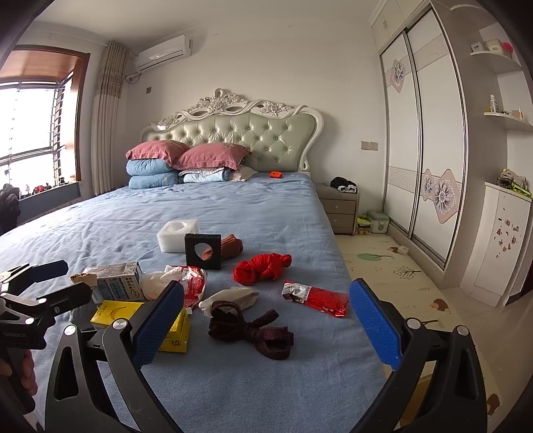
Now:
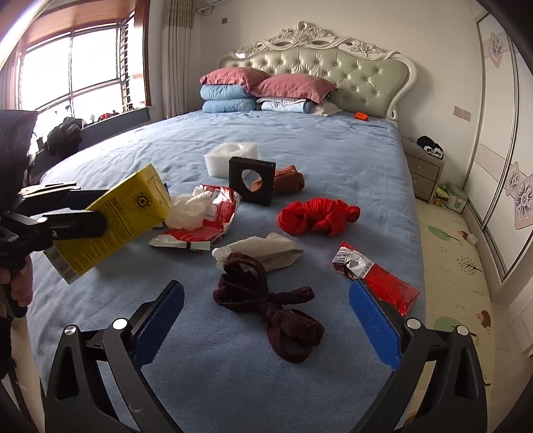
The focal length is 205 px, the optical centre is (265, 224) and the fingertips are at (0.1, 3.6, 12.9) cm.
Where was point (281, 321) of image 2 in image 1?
[263, 335]
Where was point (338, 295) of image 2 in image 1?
[293, 314]
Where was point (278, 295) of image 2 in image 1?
[255, 321]
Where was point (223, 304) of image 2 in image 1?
[218, 337]
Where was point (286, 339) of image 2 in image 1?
[271, 346]
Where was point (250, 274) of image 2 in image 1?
[230, 313]
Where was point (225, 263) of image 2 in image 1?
[211, 310]
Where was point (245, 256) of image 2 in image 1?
[224, 301]
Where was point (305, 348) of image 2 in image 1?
[286, 346]
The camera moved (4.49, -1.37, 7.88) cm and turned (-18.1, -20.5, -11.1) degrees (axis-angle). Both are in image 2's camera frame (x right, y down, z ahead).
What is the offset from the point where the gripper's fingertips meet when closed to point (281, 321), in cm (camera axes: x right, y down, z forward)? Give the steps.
Same point in image 1: (263, 335)
Lens distortion: too large to triangulate
Depth ~ 14.0 cm
Right of the camera ~ 1.2 cm
Down from the camera ~ 7.2 cm
From the fingertips = (right, down, depth) - fingertips = (1.2, 7.2, 14.0) - (0.1, 3.6, 12.9) = (1.1, 3.6, 1.1) cm
Between the fingers? no
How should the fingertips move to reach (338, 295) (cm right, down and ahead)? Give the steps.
Same point in image 1: (293, 314)
Lens distortion: too large to triangulate
Depth ~ 17.9 cm
Right of the camera ~ 7.0 cm
Down from the camera ~ 6.8 cm
From the fingertips = (right, down, depth) - fingertips = (7.0, 6.8, 17.9) - (0.1, 3.6, 12.9) = (6.9, 3.2, 5.0) cm
Between the fingers? no
